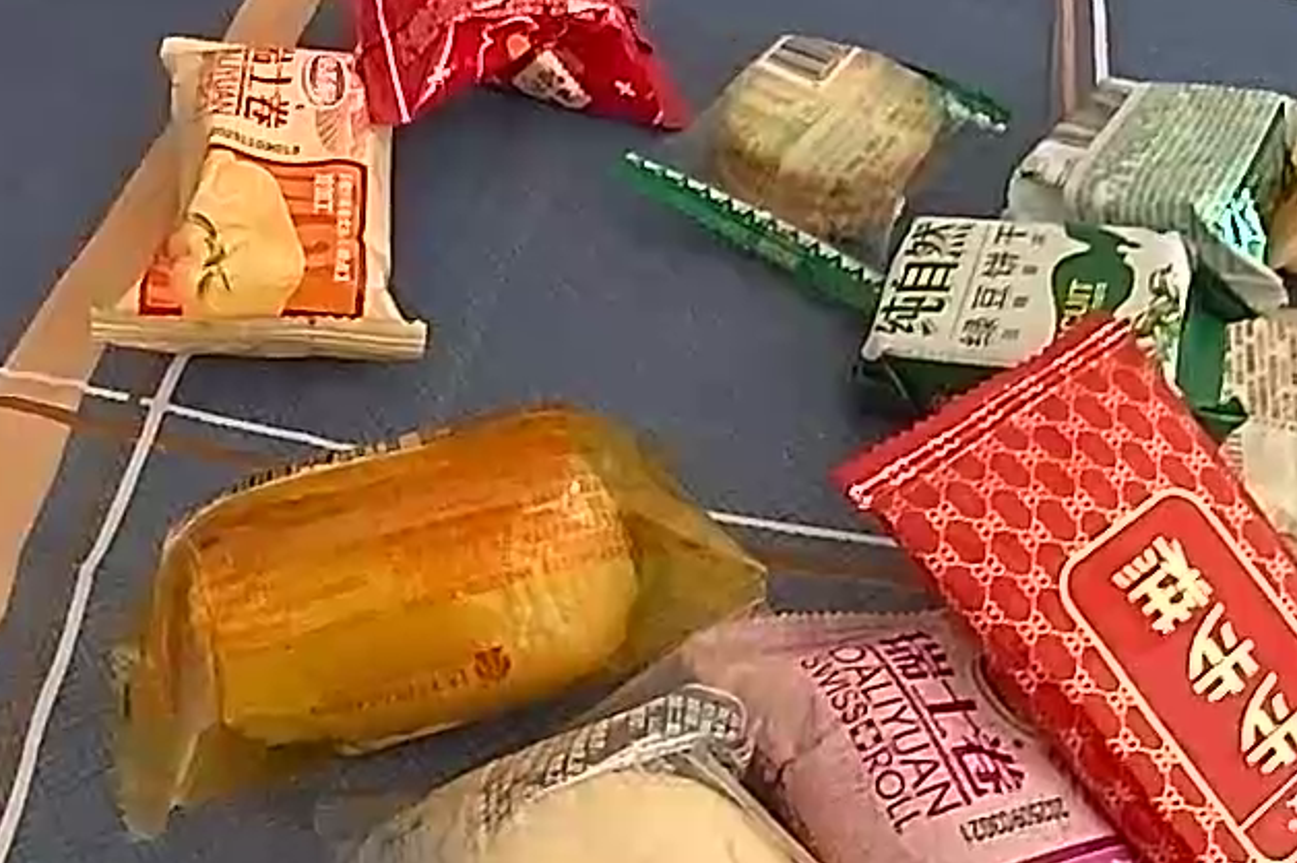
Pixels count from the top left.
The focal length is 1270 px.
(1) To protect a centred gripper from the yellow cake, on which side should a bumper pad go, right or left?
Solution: left
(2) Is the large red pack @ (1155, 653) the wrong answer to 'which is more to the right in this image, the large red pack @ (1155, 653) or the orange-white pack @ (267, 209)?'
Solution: no
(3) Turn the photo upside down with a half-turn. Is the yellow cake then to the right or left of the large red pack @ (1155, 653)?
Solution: right
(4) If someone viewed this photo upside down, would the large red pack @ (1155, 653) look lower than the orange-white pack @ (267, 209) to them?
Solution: no
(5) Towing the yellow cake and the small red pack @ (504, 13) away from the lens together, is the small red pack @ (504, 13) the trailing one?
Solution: no
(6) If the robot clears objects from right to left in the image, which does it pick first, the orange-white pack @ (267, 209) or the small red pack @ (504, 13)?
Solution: the small red pack
